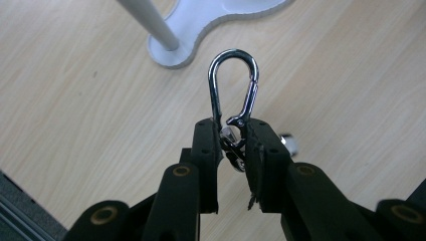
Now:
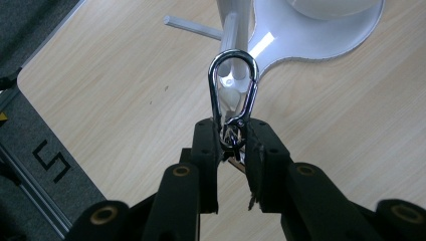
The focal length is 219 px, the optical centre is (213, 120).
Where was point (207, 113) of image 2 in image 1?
[144, 97]
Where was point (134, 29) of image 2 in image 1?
[47, 12]
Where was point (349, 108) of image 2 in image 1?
[300, 65]
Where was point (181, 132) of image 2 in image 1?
[118, 121]
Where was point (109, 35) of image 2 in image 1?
[19, 23]
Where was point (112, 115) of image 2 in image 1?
[38, 116]
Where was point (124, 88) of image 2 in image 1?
[47, 83]
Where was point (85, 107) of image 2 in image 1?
[7, 111]
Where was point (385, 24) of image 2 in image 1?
out of view
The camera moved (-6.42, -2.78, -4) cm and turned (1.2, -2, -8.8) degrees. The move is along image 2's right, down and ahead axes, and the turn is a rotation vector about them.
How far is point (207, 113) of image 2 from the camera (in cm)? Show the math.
Match in image 1: (144, 97)
Lens distortion: small
Corrected for the turn = (144, 97) rotated by (-1.2, 2, 8.8) degrees = (156, 92)
Disparity in x = 156 - 207 = -51 px
Pixels from centre = 156 - 213 = -57 px
Depth = (focal length · move right - pixels from centre · move ahead) / disparity = (219 · (-6.42) - (-57) · (-4)) / (-51) = (-1405.98 - 228) / (-51) = -1633.98 / (-51) = 32.0 cm
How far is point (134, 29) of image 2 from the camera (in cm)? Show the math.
Match in image 1: (47, 12)
Lens distortion: small
Corrected for the turn = (47, 12) rotated by (-1.2, 2, 8.8) degrees = (78, -3)
Disparity in x = 78 - 134 = -56 px
Pixels from centre = 78 - 213 = -135 px
Depth = (focal length · move right - pixels from centre · move ahead) / disparity = (219 · (-6.42) - (-135) · (-4)) / (-56) = (-1405.98 - 540) / (-56) = -1945.98 / (-56) = 34.7 cm
